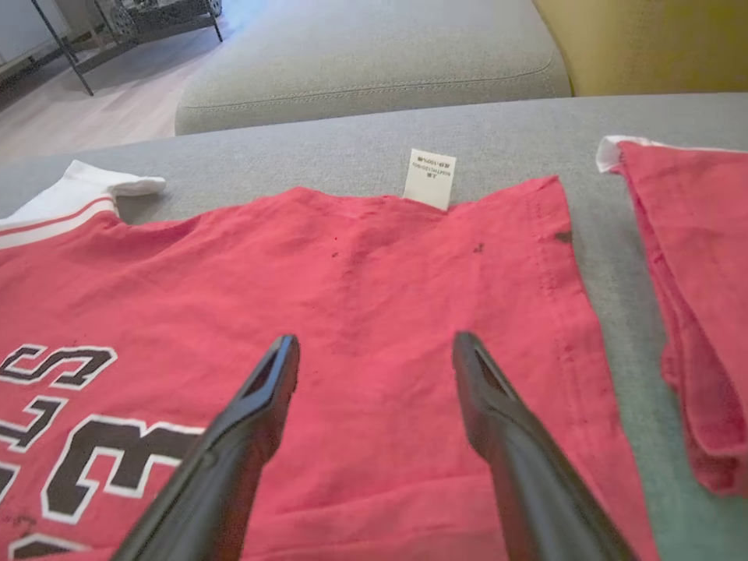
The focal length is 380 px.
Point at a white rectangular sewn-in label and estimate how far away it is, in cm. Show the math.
Pixel: (432, 166)
Opposite edges: (425, 203), (434, 153)
Apparent span = sqrt((434 - 425)^2 + (203 - 153)^2) = 51 px
True span ≈ 2.9 cm
Depth = focal length * true span / apparent span = 380 * 2.9 / 51 = 21.6 cm
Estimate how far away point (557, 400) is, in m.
0.138
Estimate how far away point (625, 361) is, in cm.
14.7
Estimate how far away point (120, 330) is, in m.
0.196
